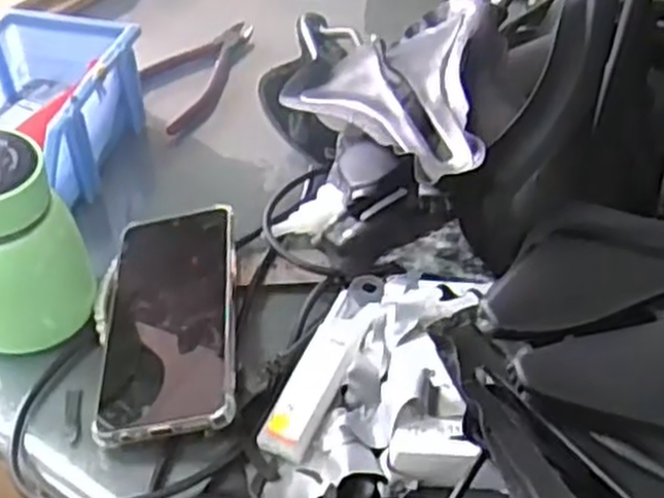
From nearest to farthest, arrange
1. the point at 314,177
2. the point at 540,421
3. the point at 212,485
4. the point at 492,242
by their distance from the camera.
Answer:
the point at 540,421, the point at 212,485, the point at 492,242, the point at 314,177

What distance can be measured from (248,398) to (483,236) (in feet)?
0.553

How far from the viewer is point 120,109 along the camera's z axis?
2.077 ft

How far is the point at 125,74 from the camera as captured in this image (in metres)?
0.617

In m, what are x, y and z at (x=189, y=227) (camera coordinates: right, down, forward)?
(-0.093, -0.014, 0.534)

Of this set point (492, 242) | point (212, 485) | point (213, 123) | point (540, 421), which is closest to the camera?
point (540, 421)

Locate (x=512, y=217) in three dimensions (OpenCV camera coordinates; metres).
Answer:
(0.106, -0.018, 0.482)

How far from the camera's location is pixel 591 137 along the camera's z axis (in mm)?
474

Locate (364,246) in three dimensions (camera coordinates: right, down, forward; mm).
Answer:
(20, -2, 503)

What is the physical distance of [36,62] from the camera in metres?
0.677

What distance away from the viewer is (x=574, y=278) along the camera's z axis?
17.62 inches

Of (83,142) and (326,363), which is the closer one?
(326,363)

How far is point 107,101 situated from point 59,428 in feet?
0.862

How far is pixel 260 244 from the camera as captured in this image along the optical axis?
549 millimetres

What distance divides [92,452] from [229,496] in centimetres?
8.1

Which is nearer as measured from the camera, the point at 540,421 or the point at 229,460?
the point at 540,421

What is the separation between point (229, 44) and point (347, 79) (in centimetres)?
19.5

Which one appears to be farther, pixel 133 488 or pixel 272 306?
pixel 272 306

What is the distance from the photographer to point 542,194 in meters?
0.476

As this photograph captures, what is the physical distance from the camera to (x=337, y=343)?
1.537ft

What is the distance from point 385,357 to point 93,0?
0.556 meters

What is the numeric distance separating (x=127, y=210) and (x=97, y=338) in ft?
0.654

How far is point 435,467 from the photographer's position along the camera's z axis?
409mm
